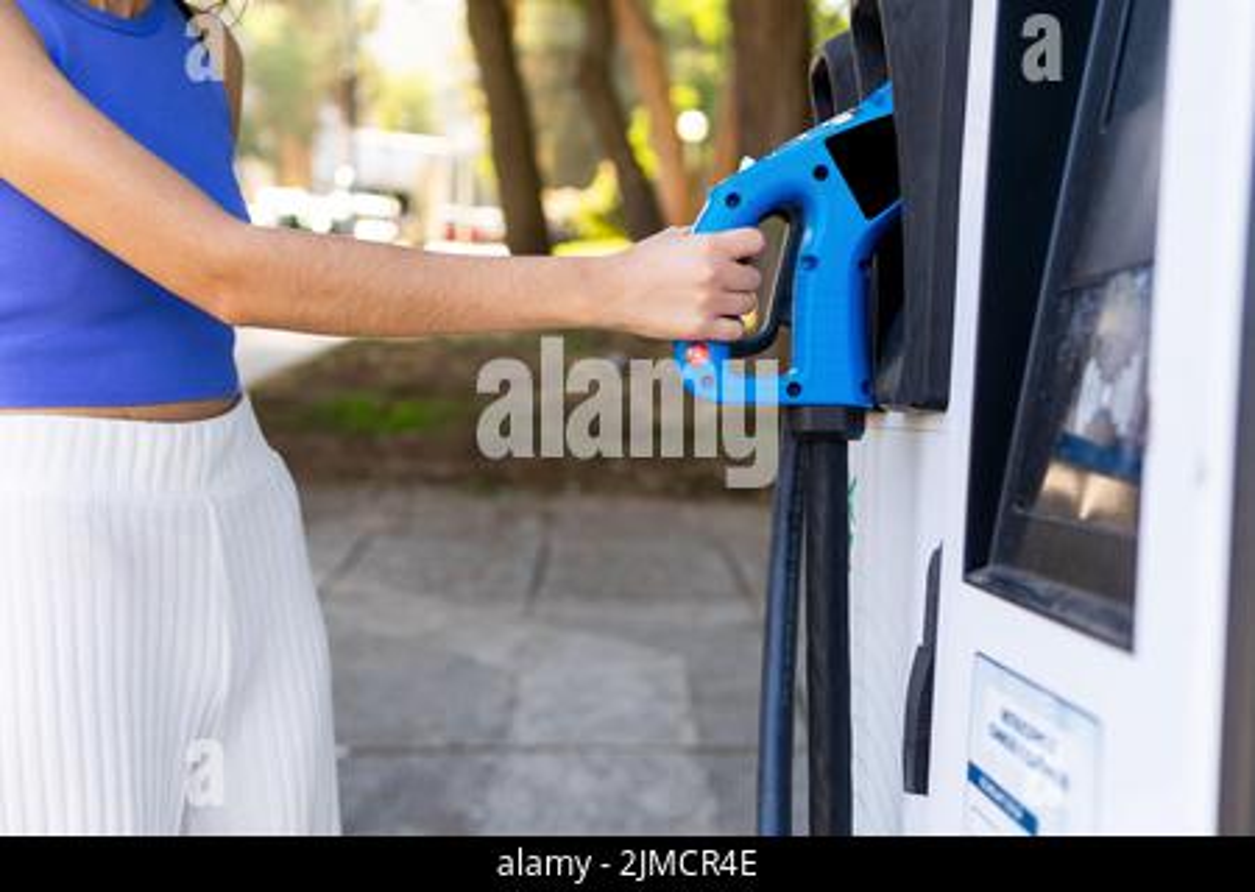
the blue charging nozzle camera range ... 179 centimeters
d(the label on station located at (1030, 759), the blue charging nozzle located at (818, 260)) ... 40 centimeters
depth at the label on station ... 156 centimeters
depth of point (305, 291) ... 175 centimeters
farther from viewpoint point (308, 687) vs point (59, 185) ... point (308, 687)
point (1, 650) camera depth ... 177 centimeters
point (308, 687) ↔ point (305, 291) distance ... 36 centimeters
